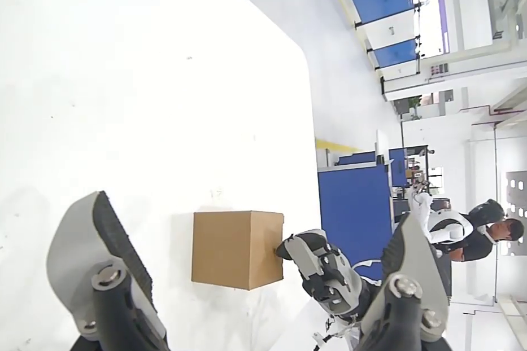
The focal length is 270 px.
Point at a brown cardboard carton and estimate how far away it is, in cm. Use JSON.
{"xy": [234, 244], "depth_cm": 28.4}
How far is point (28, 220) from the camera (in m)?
0.180
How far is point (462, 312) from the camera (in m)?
5.287
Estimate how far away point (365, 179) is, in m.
1.145
